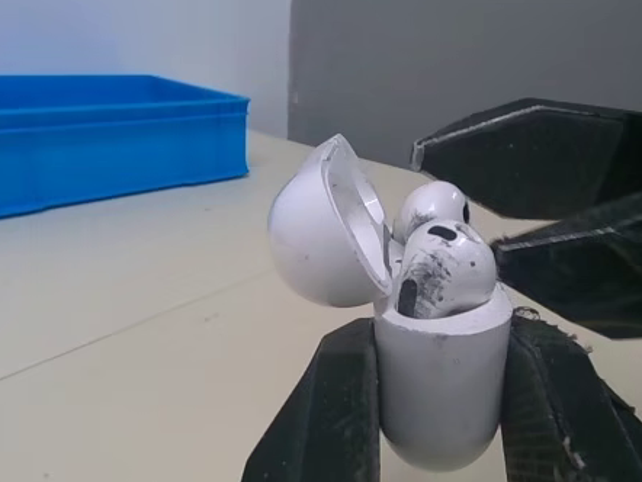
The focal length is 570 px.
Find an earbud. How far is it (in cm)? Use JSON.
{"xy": [446, 278], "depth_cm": 7.9}
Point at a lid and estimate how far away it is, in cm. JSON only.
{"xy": [327, 231], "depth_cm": 8.1}
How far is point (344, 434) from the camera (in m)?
0.065
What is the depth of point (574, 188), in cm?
13.2
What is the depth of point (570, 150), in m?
0.127
